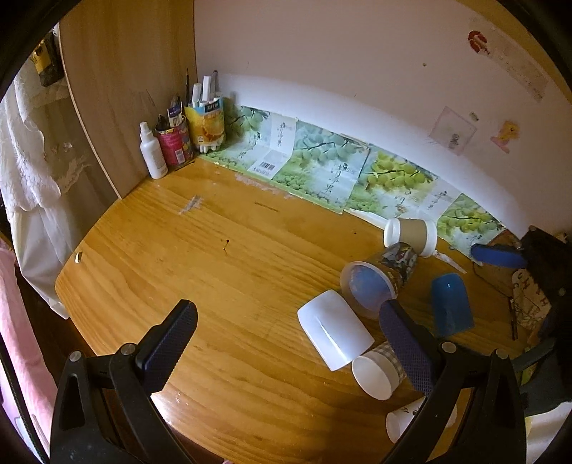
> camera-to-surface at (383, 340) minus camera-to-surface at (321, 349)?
4.2 cm
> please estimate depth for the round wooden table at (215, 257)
32.2 cm
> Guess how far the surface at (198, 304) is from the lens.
28.0 cm
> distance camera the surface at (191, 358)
23.8 cm
